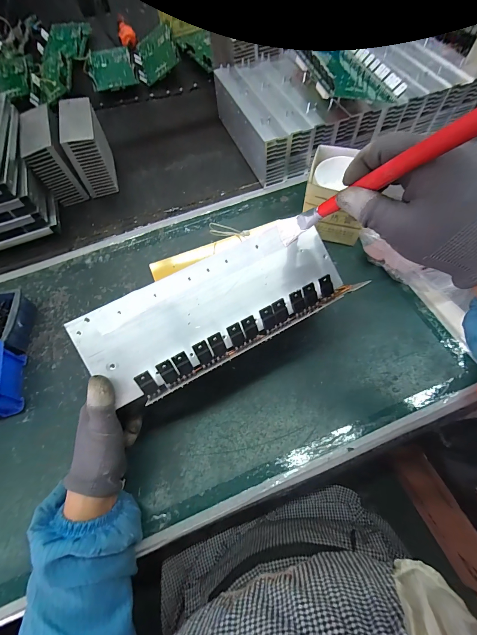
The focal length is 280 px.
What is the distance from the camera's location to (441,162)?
18.0 centimetres

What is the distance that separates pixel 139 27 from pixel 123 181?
91.1cm

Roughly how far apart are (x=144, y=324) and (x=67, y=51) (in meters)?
1.06

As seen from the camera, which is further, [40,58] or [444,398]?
[40,58]

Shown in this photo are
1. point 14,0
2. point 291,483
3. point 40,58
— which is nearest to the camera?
point 291,483

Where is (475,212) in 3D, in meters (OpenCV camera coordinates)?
(0.154, -0.068, 0.181)

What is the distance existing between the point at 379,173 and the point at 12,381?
0.50 m

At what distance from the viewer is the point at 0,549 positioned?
32.4 centimetres

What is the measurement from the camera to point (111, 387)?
271 mm

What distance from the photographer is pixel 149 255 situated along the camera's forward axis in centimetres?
52.7

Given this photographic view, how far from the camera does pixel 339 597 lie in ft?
0.73

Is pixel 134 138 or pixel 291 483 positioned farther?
pixel 134 138

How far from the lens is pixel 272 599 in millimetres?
241

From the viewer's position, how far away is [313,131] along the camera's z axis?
53.3 centimetres

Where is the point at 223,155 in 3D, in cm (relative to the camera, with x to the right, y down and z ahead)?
(-3.7, -39.2, 67.2)

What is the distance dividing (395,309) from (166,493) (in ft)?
1.39

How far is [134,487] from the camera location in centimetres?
34.8

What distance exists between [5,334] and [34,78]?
35.84 inches

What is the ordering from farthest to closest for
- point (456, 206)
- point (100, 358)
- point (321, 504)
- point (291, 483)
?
1. point (321, 504)
2. point (291, 483)
3. point (100, 358)
4. point (456, 206)

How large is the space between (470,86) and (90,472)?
941 mm

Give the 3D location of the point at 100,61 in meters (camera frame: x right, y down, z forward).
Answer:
(-0.425, -0.792, 0.862)

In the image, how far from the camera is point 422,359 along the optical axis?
40.2 cm
